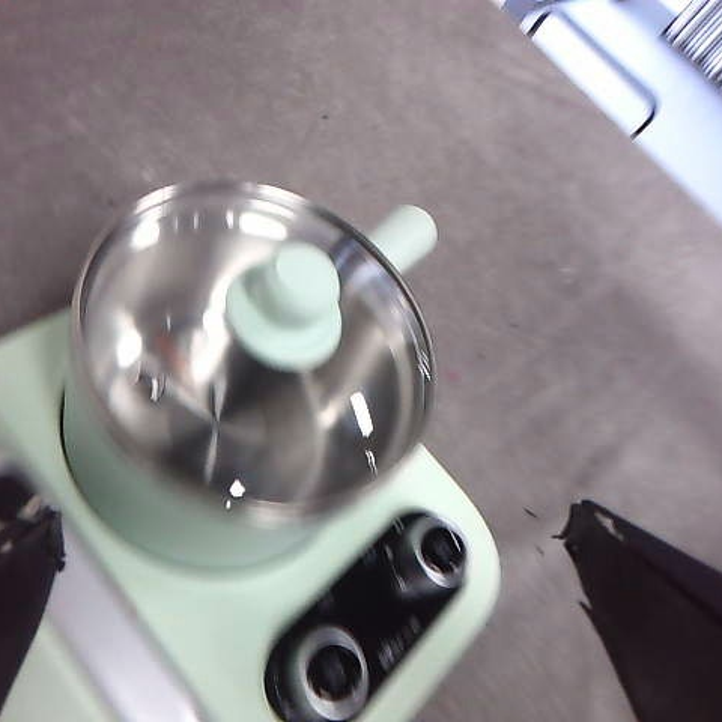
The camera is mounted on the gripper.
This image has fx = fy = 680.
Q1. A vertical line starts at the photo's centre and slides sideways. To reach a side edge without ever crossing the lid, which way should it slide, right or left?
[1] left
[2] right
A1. 2

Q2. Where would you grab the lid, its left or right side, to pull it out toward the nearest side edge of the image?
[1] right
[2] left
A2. 2

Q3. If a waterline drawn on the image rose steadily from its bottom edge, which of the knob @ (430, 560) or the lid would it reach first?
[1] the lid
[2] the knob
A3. 2

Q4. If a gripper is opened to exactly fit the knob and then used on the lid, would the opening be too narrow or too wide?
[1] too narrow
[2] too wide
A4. 1

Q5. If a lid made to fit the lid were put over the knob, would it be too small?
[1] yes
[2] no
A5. 2

